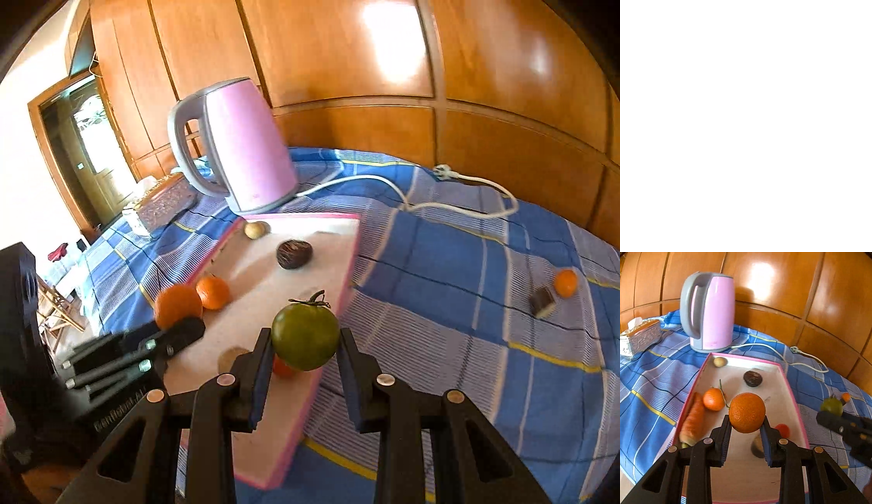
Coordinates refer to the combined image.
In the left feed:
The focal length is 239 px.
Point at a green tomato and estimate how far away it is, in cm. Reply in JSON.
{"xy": [305, 335], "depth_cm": 10.1}
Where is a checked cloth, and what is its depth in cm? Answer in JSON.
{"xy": [465, 272], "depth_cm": 23.0}
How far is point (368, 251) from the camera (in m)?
0.286
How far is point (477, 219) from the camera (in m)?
0.273
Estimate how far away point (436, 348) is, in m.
0.183
